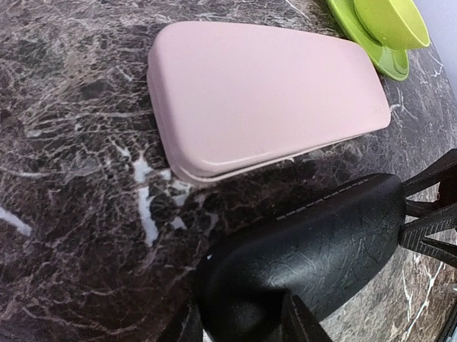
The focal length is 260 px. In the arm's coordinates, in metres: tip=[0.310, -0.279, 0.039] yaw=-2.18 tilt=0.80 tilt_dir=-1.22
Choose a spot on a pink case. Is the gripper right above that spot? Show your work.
Pink case: pixel (247, 97)
Where the gripper would land: (243, 308)
Error right in the image ≈ 0.000 m
Error up in the image ≈ 0.085 m
Image right, in the arm's axes = (cos(yaw), sin(yaw)) = (cos(-2.18), sin(-2.18)) = (-0.572, -0.820)
Image up, in the arm's axes = (-sin(yaw), cos(yaw)) = (0.820, -0.572)
Move = error right * image right + error up * image up = 0.000 * (-0.572, -0.820) + 0.085 * (0.820, -0.572) = (0.070, -0.049) m
New position = tip + move = (0.310, -0.279) + (0.070, -0.049) = (0.380, -0.328) m
Distance to move = sqrt(0.070^2 + (-0.049)^2) = 0.085 m
Lined up (within 0.02 m)? 0.085 >= 0.02, so no
